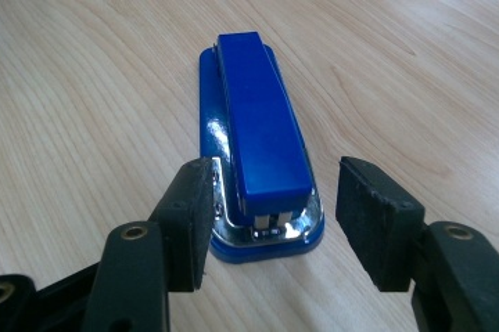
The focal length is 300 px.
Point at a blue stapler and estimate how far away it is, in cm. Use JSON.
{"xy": [269, 224], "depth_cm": 13.2}
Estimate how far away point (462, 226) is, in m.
0.071
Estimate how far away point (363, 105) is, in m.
0.186
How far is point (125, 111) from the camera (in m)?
0.181
